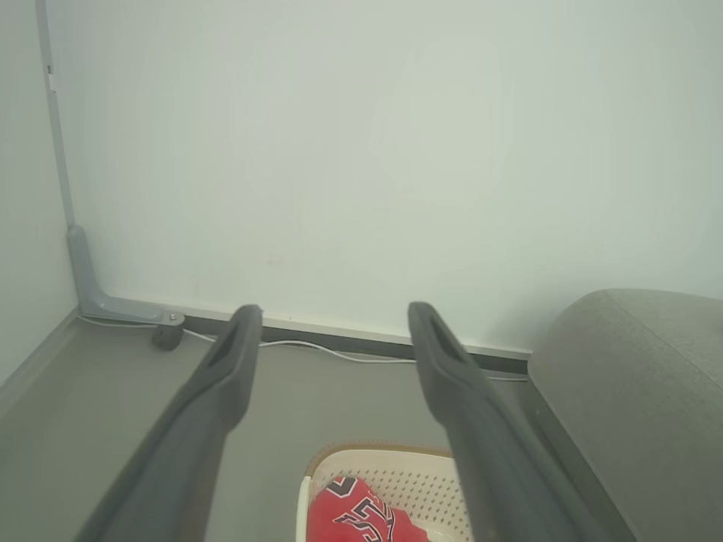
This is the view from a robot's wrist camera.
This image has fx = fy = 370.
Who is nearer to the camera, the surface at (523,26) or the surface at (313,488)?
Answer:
the surface at (313,488)
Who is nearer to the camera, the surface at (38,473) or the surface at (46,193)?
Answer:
the surface at (38,473)
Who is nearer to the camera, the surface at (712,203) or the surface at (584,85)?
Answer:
the surface at (584,85)
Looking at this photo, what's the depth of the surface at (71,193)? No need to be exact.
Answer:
64 cm
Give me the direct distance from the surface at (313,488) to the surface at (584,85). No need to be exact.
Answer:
75 cm
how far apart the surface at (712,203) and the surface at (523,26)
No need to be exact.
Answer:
55 cm
